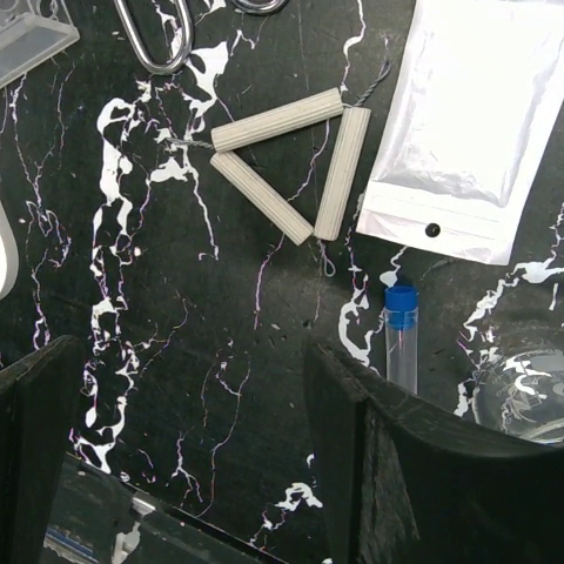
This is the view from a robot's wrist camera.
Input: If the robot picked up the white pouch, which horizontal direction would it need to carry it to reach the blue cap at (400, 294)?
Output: left
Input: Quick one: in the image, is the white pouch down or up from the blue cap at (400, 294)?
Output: up
